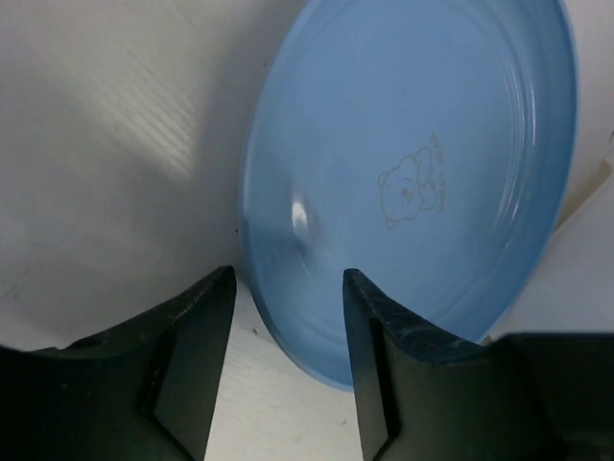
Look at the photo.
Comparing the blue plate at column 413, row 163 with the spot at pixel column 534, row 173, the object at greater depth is the spot at pixel column 534, row 173.
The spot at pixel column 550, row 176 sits 0.219 metres from the camera.
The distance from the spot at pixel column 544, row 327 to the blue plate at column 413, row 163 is 0.117 metres.
